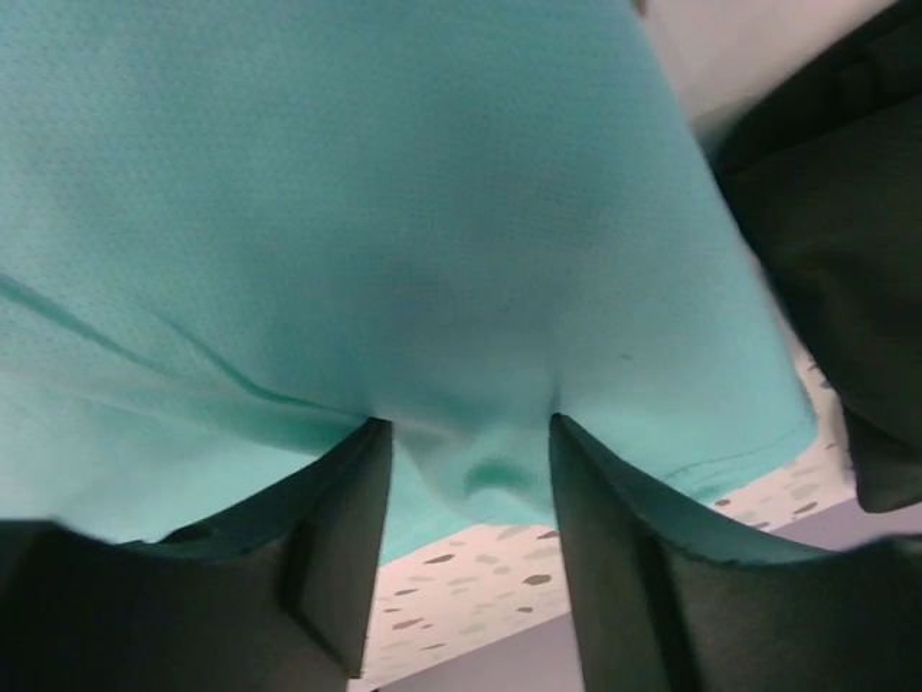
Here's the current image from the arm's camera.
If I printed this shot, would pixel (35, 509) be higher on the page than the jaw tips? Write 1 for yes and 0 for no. 0
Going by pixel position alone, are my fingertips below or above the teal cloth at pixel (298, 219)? below
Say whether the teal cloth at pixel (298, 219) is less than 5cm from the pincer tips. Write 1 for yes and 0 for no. 0
